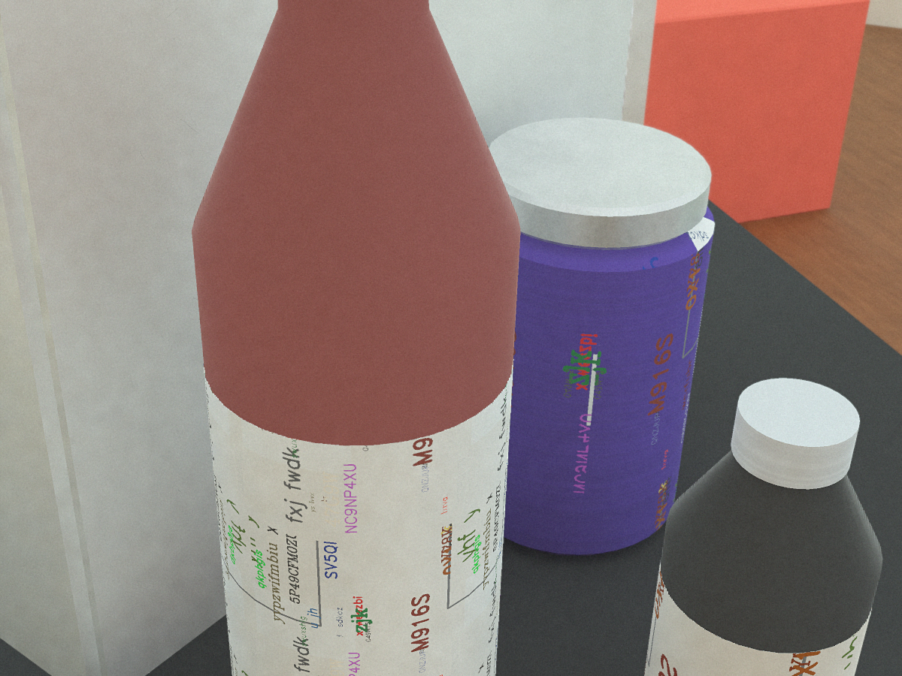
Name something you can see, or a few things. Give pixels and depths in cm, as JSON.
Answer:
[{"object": "jar", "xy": [601, 327], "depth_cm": 42.6}]

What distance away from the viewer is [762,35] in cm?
214.3

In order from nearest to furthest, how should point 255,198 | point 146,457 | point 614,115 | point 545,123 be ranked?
point 255,198 → point 146,457 → point 545,123 → point 614,115

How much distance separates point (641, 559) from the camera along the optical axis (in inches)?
19.07

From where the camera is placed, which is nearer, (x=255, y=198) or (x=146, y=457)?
(x=255, y=198)

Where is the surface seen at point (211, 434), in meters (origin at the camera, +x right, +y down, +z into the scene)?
(-0.059, 0.024, 0.319)

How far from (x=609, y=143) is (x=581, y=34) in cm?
8.2

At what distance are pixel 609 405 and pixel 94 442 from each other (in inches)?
6.72

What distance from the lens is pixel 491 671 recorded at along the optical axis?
14.33 inches

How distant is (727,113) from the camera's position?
2196 mm

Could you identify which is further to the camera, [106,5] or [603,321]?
[603,321]

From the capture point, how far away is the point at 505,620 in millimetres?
456

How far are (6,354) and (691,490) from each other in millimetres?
190

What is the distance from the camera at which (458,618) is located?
33.2 cm

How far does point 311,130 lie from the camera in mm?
267

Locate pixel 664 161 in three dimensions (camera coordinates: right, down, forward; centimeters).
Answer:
(7.2, -5.9, 44.0)

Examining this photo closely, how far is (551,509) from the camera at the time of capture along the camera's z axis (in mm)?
468

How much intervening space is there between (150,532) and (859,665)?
0.787ft
